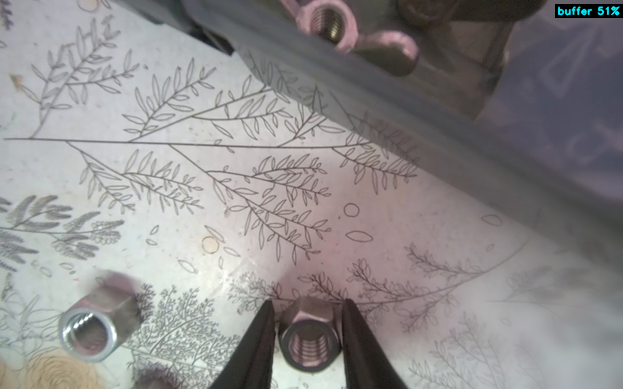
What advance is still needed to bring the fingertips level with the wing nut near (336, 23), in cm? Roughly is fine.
2 cm
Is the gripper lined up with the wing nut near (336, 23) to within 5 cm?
no
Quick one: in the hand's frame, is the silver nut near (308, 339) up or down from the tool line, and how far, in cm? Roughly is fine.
down: 1 cm
